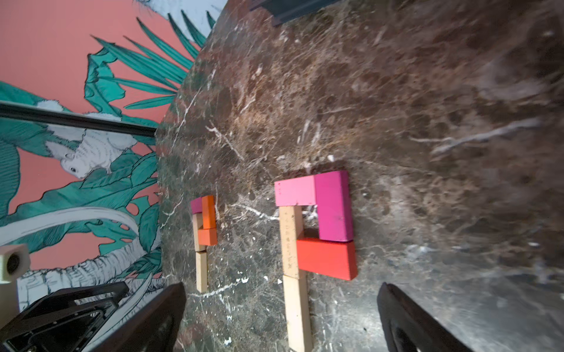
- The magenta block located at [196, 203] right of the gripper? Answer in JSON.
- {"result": false}
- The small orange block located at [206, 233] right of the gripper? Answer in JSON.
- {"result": false}
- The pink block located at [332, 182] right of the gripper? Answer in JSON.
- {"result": true}
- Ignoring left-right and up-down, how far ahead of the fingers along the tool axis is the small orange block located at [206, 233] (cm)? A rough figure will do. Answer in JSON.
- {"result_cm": 24}
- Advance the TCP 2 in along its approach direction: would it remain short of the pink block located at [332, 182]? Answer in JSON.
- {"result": true}
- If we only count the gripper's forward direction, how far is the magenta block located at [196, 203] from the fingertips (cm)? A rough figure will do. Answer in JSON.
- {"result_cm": 30}
